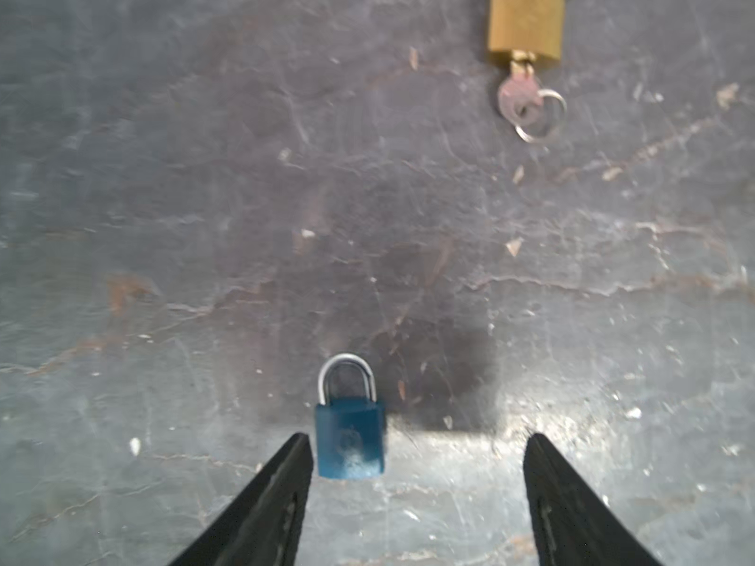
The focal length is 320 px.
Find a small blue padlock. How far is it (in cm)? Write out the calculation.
Pixel: (350, 423)
Opposite edges: (315, 417), (384, 415)
Apparent size = √((384 − 315)² + (417 − 415)²) = 69 px
Physical size ≈ 2.5 cm
Distance = focal length × physical size / apparent size = 320 × 2.5 / 69 = 11.6 cm
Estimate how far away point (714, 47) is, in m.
0.11
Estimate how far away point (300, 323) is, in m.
0.12
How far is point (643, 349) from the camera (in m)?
0.12
